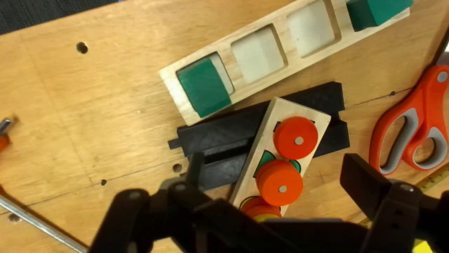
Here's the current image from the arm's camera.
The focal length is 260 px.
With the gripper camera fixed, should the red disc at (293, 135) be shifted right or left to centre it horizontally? left
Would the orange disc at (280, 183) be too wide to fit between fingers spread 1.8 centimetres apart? Yes
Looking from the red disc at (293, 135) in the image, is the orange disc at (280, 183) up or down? down
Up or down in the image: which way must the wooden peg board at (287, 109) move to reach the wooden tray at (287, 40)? up
